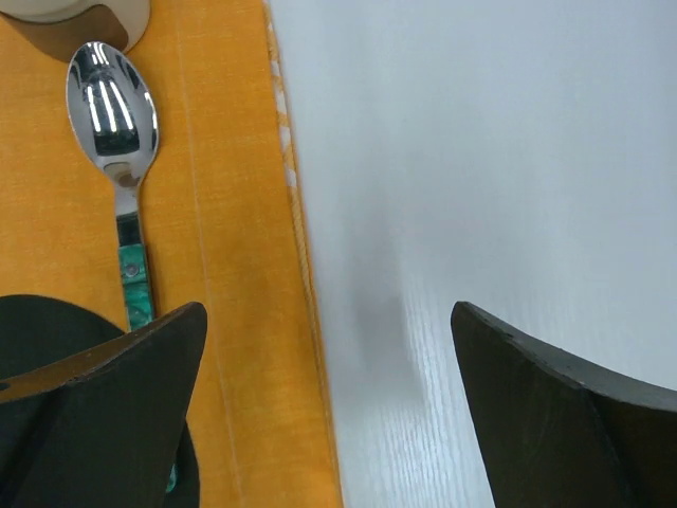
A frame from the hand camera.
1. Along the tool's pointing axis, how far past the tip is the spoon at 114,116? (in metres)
0.096 metres.
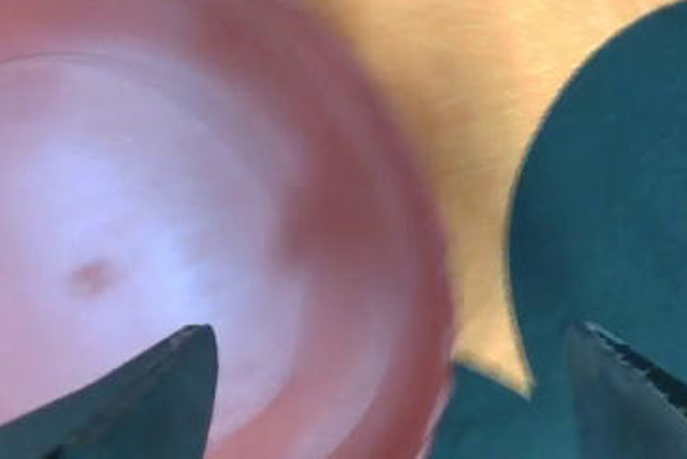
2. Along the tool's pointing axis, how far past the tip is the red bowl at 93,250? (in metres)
0.037 metres.
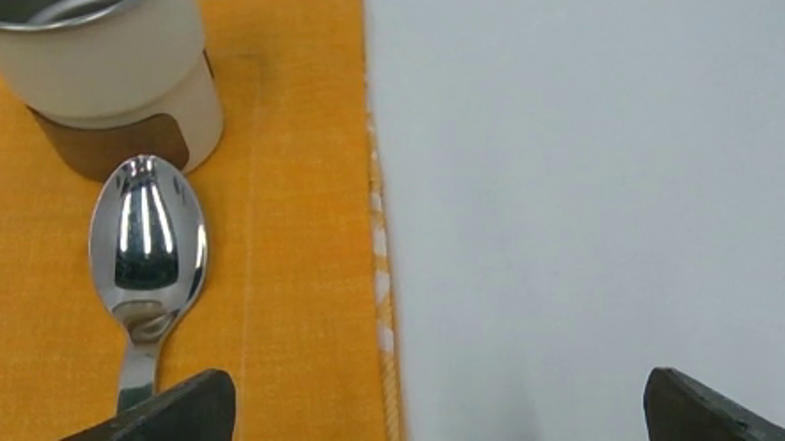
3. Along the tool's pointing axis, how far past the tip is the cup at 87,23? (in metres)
0.117 metres.
